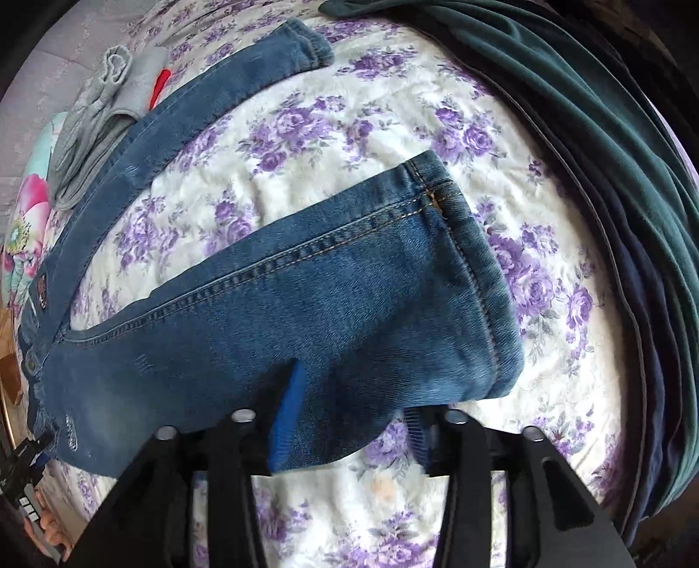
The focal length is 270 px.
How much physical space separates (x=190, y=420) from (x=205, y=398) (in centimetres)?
2.2

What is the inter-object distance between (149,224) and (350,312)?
0.591ft

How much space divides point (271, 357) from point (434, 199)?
104 millimetres

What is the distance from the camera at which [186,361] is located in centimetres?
12.9

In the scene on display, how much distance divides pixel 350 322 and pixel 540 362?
0.297ft

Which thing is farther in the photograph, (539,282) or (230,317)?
(230,317)

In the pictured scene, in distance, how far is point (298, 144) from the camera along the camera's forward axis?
0.453 ft

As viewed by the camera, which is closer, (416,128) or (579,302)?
(579,302)

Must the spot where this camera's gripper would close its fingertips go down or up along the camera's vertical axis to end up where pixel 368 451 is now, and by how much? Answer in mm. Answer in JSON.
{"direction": "down", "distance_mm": 35}

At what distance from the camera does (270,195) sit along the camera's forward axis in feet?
0.45

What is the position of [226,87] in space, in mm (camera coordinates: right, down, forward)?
(-102, -171, 151)

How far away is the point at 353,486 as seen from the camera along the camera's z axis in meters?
0.11

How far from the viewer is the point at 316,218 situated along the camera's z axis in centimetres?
12.6

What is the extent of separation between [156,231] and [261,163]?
0.327 feet

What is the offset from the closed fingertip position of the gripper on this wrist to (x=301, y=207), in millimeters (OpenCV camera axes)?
(-27, -83, 5)

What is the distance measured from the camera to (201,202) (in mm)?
149

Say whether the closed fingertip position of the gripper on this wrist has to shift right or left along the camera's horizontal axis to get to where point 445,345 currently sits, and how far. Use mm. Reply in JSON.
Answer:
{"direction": "right", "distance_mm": 34}

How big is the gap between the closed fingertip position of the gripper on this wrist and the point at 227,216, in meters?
0.11

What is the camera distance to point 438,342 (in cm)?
9.7

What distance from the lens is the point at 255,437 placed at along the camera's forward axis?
68mm

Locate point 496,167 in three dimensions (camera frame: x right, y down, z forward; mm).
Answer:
(76, -67, 113)

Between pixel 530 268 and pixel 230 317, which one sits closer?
pixel 530 268

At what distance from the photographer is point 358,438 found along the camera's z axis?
0.10m

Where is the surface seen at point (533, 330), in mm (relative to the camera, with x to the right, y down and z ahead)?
(82, 15, 101)

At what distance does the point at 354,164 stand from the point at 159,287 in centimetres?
14.3
